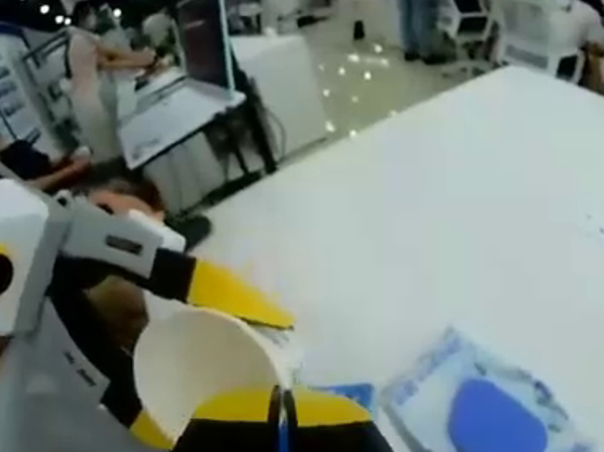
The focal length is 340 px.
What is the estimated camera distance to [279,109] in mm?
2004

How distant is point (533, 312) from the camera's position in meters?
0.31

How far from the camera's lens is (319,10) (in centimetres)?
452.0

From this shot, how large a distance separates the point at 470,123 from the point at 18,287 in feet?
2.49

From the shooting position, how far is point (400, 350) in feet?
1.08

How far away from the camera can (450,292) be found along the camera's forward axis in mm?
364

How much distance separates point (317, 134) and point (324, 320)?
2.01 meters

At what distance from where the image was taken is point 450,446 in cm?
23.0

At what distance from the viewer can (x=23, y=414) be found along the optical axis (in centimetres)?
18.2

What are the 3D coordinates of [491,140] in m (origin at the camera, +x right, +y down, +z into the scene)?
(0.370, -0.167, 0.570)

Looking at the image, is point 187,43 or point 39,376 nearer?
point 39,376

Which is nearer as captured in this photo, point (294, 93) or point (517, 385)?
point (517, 385)

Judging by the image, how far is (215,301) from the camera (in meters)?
0.14

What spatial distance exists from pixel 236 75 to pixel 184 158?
4.224 ft

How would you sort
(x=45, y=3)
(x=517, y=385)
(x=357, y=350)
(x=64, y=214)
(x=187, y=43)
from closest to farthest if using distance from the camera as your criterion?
(x=64, y=214)
(x=517, y=385)
(x=357, y=350)
(x=187, y=43)
(x=45, y=3)

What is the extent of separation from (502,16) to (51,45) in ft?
16.01

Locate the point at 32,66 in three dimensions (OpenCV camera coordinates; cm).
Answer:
(-344.6, -216.3, 299.3)

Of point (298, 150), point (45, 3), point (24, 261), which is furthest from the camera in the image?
point (45, 3)

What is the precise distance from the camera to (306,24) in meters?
4.79

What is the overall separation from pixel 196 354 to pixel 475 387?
0.878 feet

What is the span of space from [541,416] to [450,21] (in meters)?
3.01

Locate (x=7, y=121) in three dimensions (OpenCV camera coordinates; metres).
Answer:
(-2.976, -1.123, 2.352)

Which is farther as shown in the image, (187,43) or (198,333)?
(187,43)
